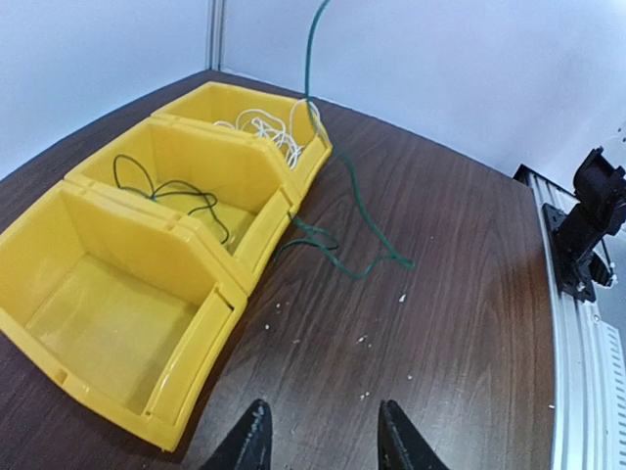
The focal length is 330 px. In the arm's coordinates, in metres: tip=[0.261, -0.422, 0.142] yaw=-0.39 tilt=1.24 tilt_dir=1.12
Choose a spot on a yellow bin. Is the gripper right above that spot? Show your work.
Yellow bin: at (118, 303)
Where the gripper would land: (292, 466)
Error right in the image ≈ -0.151 m
Error up in the image ≈ 0.102 m
Image right, in the arm's axes = (cos(yaw), sin(yaw)) = (cos(-0.39), sin(-0.39)) = (0.925, -0.380)
Image up, in the arm's axes = (-sin(yaw), cos(yaw)) = (0.380, 0.925)
Move = error right × image right + error up × image up = -0.151 × (0.925, -0.380) + 0.102 × (0.380, 0.925) = (-0.101, 0.152) m
Goal = tip + move = (0.261, -0.422) + (-0.101, 0.152) = (0.160, -0.270) m
Length of the move = √((-0.101)² + 0.152²) = 0.182 m
Lined up (within 0.02 m)? 0.182 ≥ 0.02, so no
